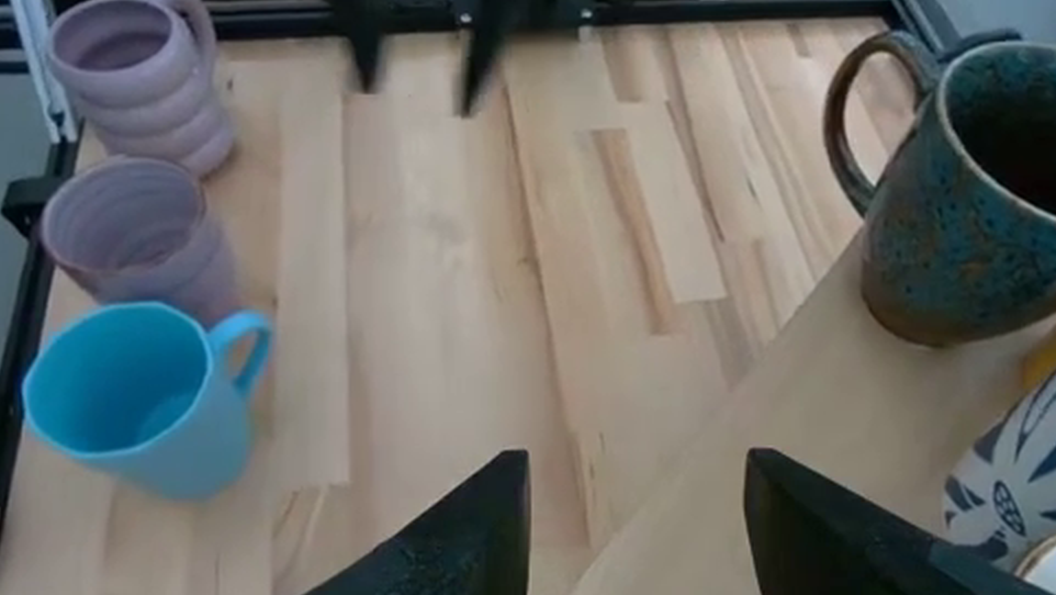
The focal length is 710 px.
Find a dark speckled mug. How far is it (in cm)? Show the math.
Position in the image: (1039, 183)
Edges: (987, 44), (1053, 313)
Size in the image = sqrt((1053 - 987)^2 + (313 - 44)^2) = 277 px
True size: about 11.3 cm
Distance = focal length * true size / size in the image = 710 * 11.3 / 277 = 29.0 cm
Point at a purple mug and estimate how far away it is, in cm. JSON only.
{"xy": [132, 60], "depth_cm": 49.0}
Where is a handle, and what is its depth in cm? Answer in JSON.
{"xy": [244, 323], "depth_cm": 39.0}
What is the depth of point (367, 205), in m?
0.540
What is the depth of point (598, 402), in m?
0.477
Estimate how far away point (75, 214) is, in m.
0.405
